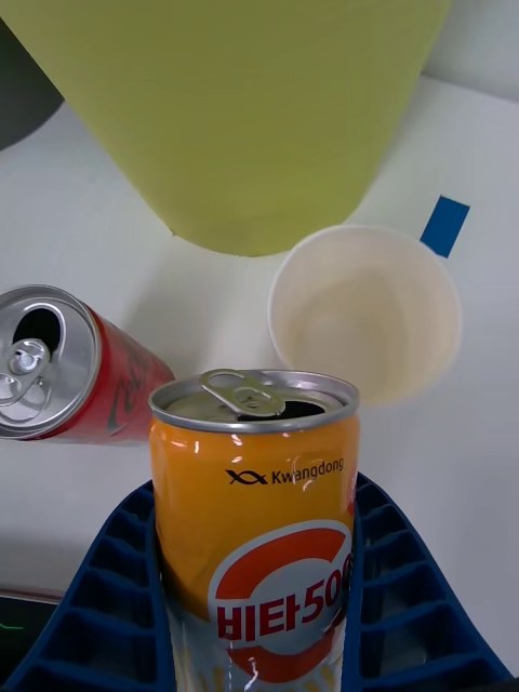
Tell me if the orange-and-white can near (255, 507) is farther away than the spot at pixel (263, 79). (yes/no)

no

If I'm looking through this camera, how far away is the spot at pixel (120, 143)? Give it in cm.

17.0cm or so.

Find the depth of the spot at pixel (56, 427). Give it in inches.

Somewhere near 5.3in.

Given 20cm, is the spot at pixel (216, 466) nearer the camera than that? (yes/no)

yes

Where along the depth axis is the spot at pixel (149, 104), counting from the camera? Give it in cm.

About 14.0cm.

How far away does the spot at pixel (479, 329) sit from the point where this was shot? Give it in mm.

Roughly 234mm from the viewpoint.

